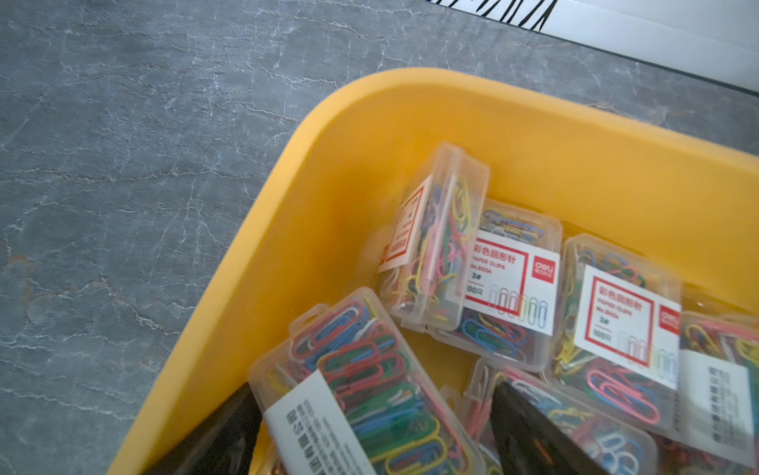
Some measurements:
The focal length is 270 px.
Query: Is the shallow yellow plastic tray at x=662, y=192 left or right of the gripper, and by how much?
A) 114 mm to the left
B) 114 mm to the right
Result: B
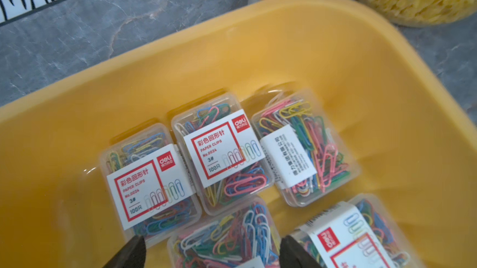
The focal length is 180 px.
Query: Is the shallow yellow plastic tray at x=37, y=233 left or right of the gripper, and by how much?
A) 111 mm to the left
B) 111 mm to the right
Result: A
